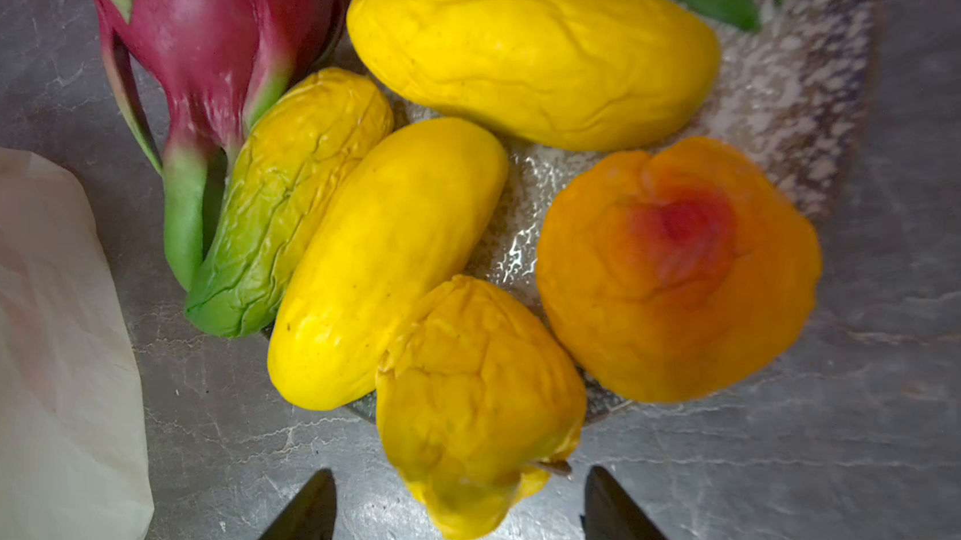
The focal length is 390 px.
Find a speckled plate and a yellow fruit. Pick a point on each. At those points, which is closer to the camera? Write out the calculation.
Speckled plate: pixel (783, 108), depth ≈ 12.5 cm
Yellow fruit: pixel (481, 394), depth ≈ 9.6 cm
Comparison: 9.6 < 12.5
Closer to the camera: yellow fruit
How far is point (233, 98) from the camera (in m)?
0.154
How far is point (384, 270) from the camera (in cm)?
12.5
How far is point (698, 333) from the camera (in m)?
0.082
